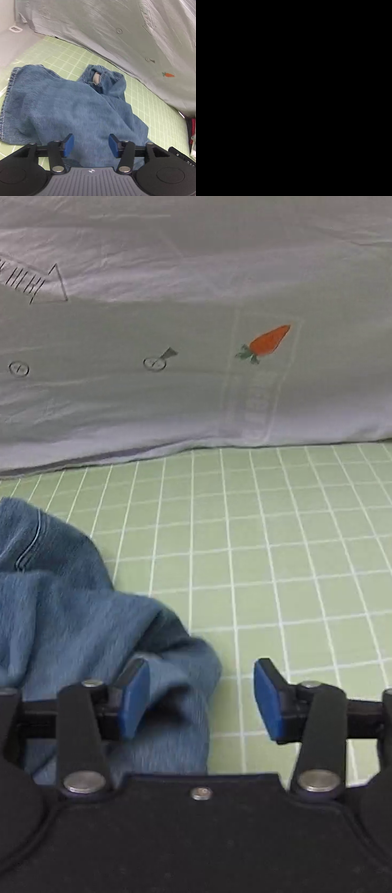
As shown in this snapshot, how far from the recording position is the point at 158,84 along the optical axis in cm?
55.5

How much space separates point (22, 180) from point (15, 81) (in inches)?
10.31

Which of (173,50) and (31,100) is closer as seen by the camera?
(31,100)

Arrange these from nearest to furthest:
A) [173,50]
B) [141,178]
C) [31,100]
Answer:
[141,178]
[31,100]
[173,50]

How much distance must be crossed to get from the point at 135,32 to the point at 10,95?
482 mm

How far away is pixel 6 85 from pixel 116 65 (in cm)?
46.9

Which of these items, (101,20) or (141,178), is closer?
(141,178)

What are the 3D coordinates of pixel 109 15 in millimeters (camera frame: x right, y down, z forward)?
(52, -342, 376)

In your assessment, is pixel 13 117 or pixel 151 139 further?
pixel 151 139

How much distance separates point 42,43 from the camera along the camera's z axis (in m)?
0.403

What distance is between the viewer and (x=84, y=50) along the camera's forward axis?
49.5 centimetres

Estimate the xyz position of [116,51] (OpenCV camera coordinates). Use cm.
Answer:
(9.1, -22.4, 50.2)

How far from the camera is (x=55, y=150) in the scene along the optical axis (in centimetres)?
7.7

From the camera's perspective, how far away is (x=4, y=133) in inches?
7.15

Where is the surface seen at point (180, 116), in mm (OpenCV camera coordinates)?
(602, 112, 651)

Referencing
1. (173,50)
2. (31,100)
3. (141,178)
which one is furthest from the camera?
(173,50)

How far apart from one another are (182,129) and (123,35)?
0.680 m

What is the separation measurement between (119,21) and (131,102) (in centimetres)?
34.3

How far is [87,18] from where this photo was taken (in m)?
0.406

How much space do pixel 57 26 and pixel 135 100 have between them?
0.512 m

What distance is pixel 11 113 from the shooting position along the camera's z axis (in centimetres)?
20.5

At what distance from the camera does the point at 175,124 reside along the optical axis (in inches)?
21.97

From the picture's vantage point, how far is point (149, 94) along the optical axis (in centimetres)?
55.2
